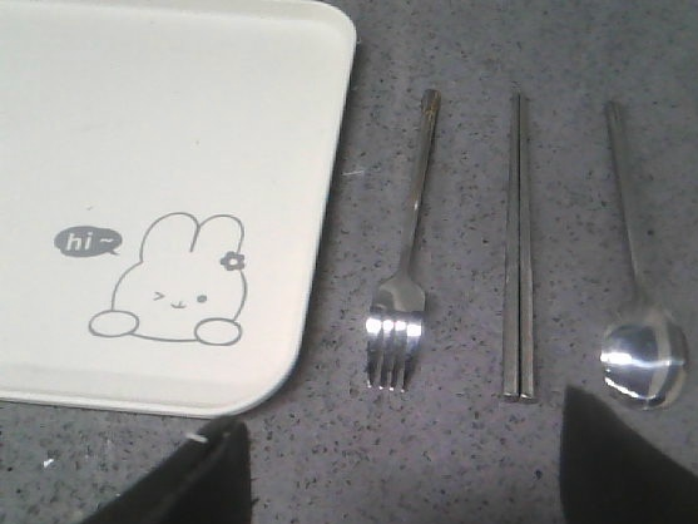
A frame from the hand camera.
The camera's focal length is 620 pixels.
Prompt: you need to point at the plate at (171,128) - up or down in your camera picture?
Response: up

Prompt: To grab the plate, do I steer left or right?
Response: left

Prompt: What is the forward (approach-axis) distance from the jaw tips to the fork, in cm? Just the number.
Response: 15.6

Prompt: In which direction and by how much should the end effector translate sideways to align with the fork, in cm?
Response: 0.6 left

